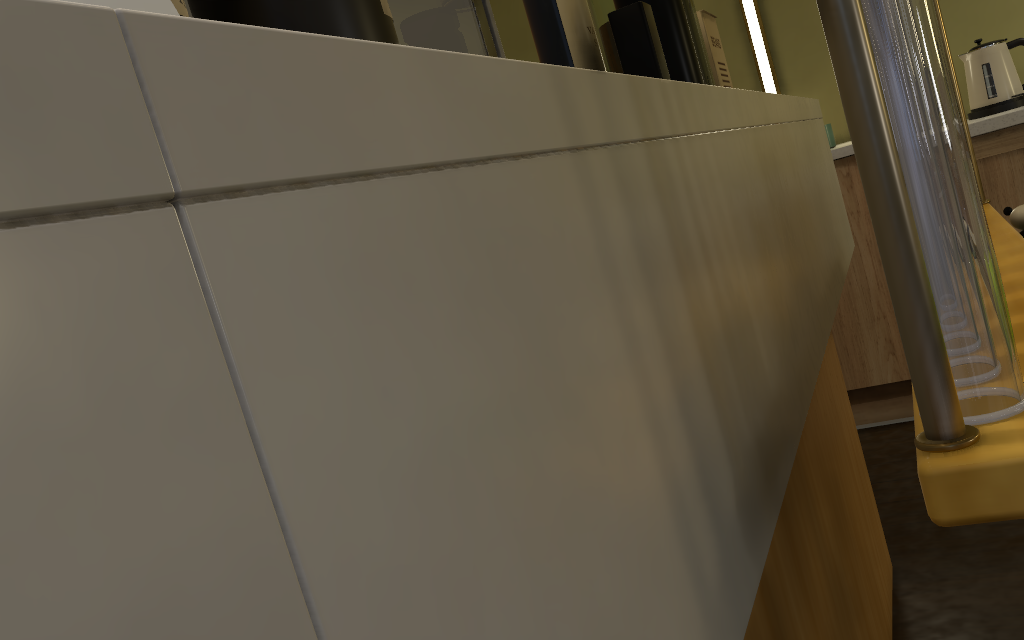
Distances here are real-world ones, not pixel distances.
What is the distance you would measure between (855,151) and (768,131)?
599 mm

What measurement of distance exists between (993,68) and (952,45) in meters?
0.32

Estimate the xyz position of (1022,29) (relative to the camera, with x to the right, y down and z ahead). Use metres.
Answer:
(1.705, -0.970, 3.052)

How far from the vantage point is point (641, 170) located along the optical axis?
1.710ft

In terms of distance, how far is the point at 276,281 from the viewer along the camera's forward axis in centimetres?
21.1

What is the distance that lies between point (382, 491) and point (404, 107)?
0.12m

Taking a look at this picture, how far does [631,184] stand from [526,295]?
18.2cm

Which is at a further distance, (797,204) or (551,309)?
(797,204)

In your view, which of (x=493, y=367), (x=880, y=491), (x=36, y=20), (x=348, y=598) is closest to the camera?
(x=36, y=20)

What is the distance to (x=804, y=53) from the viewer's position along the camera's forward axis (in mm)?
3320

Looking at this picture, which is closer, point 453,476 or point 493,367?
point 453,476

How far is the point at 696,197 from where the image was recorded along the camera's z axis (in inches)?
25.06

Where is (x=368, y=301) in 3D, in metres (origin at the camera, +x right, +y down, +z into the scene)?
(-0.038, -0.005, 0.243)

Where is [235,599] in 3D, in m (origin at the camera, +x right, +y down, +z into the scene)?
(-0.054, 0.055, 0.179)

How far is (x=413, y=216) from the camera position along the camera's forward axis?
0.902ft

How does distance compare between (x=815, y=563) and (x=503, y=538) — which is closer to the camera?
(x=503, y=538)

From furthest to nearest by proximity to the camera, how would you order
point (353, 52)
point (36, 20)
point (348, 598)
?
point (353, 52)
point (348, 598)
point (36, 20)

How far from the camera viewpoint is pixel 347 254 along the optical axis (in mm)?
239

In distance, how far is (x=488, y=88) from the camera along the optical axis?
345 mm

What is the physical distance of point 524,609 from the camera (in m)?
0.28

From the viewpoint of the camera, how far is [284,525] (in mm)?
197

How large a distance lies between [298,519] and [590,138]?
291 mm

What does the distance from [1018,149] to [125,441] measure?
3.06m
